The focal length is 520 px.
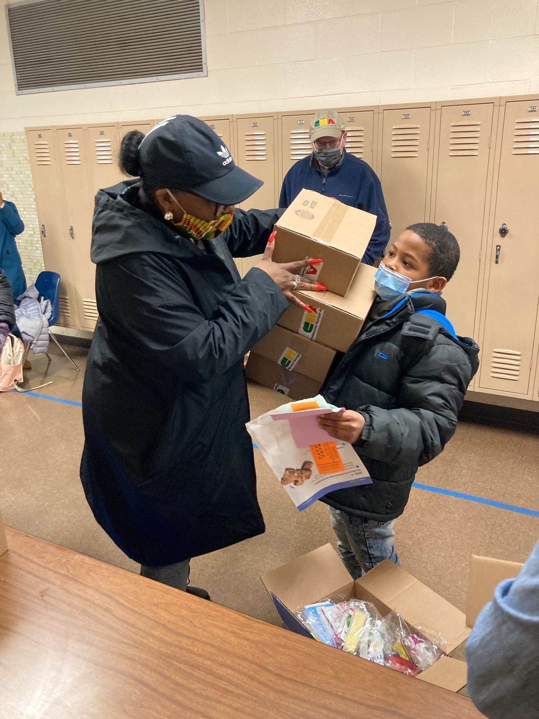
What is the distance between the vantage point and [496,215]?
3303 mm

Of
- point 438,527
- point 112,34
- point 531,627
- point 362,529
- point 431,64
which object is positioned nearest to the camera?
point 531,627

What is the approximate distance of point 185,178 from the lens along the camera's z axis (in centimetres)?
117

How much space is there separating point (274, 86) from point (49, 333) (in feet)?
9.22

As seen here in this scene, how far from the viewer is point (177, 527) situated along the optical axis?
1.53m

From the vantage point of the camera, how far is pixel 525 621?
0.42m

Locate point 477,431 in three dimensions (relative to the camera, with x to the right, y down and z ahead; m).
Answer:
(1.43, 0.50, 3.55)

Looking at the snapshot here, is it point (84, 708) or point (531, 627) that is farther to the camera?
point (84, 708)

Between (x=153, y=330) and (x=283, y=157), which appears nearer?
(x=153, y=330)

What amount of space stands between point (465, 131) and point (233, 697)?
3.41 m

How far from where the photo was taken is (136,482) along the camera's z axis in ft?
4.78

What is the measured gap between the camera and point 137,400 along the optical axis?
1.41 meters

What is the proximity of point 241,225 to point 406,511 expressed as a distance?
1.77 meters

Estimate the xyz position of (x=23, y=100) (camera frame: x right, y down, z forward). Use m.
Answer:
(-2.41, -2.53, 5.05)

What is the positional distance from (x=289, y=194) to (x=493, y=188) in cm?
132

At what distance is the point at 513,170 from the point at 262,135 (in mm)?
1757

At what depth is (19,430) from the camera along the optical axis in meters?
3.58

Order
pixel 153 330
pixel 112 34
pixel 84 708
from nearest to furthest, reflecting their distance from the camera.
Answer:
pixel 84 708 < pixel 153 330 < pixel 112 34

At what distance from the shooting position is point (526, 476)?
9.77ft

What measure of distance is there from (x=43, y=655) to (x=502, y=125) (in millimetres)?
3493

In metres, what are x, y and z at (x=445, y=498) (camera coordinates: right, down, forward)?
(0.94, 0.75, 2.77)

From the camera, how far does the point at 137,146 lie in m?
1.29

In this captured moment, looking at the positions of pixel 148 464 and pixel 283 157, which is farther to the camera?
pixel 283 157
